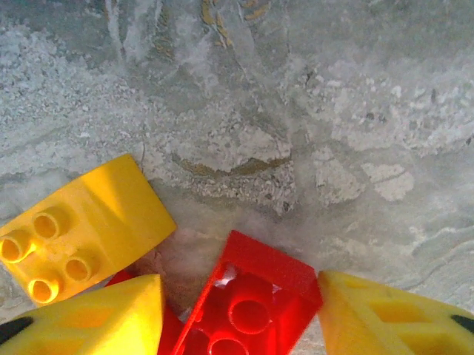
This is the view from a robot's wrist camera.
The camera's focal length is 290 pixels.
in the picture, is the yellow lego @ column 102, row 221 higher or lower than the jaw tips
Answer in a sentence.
The yellow lego @ column 102, row 221 is higher in the picture.
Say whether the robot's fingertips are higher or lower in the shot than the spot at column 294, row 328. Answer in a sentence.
The robot's fingertips are higher in the shot.
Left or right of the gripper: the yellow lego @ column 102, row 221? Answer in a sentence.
To line up with the yellow lego @ column 102, row 221, the gripper must shift left.
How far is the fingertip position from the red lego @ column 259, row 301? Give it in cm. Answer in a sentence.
The red lego @ column 259, row 301 lies roughly 0.8 centimetres from the fingertips.
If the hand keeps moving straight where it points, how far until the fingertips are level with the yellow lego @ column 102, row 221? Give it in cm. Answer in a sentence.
Projected onto the approach axis, the distance from the fingertips to the yellow lego @ column 102, row 221 comes to 0.6 centimetres.
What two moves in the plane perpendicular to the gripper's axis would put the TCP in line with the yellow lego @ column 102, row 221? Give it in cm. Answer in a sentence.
To center the yellow lego @ column 102, row 221 on the tool axis, the gripper moves 4.3 centimetres left and 2.2 centimetres up.
